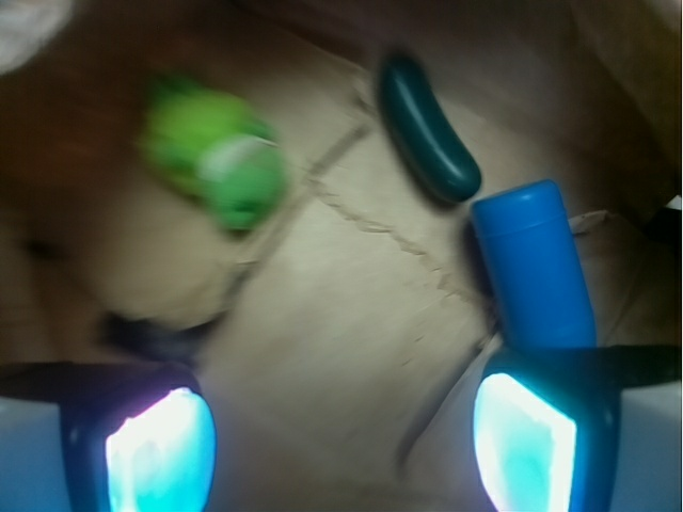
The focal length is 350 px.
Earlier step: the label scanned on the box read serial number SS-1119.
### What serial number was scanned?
The serial number scanned was SS-1119.

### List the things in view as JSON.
["blue cylindrical object", "dark green elongated object", "bright green object", "cardboard surface", "gripper fingers"]

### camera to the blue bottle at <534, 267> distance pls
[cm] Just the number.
12.5

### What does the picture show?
A robot gripper's two fingers are above a cardboard surface holding a blue cylindrical object, a dark green elongated object and a blurry bright green object.

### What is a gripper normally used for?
Grasping and holding objects.

